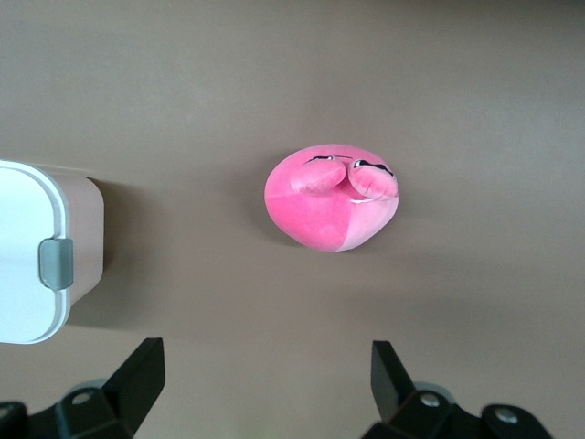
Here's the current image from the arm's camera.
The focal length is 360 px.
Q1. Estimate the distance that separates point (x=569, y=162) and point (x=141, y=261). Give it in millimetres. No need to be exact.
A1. around 705 millimetres

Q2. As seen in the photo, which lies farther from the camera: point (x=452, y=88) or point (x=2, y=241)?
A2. point (x=452, y=88)

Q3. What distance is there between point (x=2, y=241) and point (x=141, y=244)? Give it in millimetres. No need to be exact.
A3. around 186 millimetres

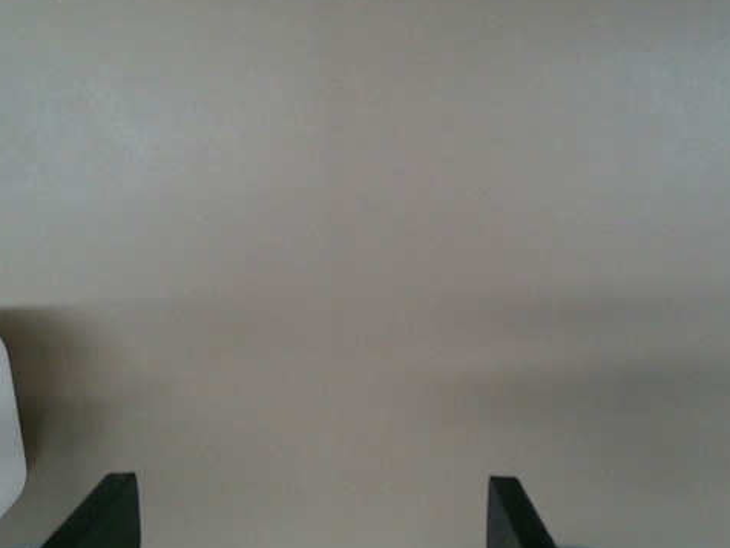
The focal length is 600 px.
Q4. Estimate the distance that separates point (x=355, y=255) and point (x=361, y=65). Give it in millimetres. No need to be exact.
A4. around 166 millimetres

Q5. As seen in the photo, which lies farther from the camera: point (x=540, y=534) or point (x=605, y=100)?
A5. point (x=605, y=100)

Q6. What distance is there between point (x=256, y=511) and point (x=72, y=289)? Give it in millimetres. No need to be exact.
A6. around 274 millimetres

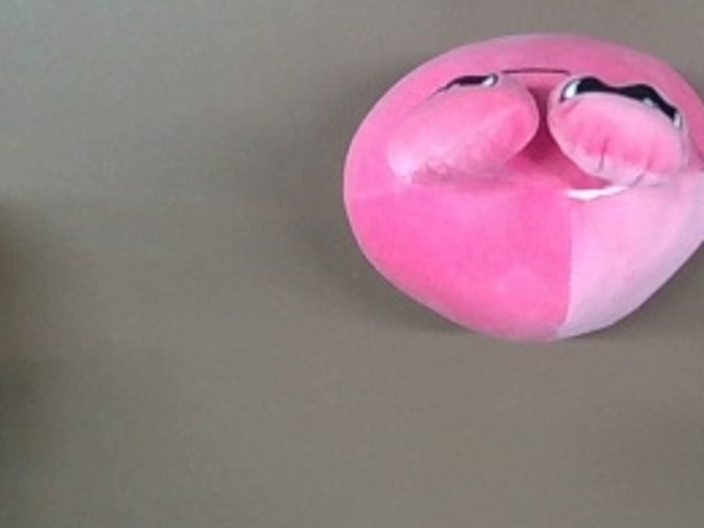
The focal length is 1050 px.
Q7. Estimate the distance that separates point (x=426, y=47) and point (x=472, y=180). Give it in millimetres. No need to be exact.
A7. around 167 millimetres

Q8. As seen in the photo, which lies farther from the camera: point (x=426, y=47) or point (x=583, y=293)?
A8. point (x=426, y=47)

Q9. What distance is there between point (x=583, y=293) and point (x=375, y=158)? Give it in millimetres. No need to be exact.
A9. around 112 millimetres

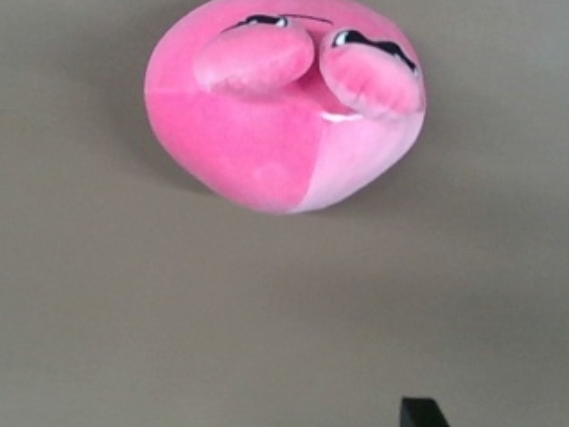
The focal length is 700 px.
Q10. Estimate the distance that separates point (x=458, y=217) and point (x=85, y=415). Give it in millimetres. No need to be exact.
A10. around 355 millimetres

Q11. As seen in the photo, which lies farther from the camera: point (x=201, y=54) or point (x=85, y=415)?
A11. point (x=85, y=415)

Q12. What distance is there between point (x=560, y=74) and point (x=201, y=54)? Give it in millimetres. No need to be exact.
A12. around 317 millimetres

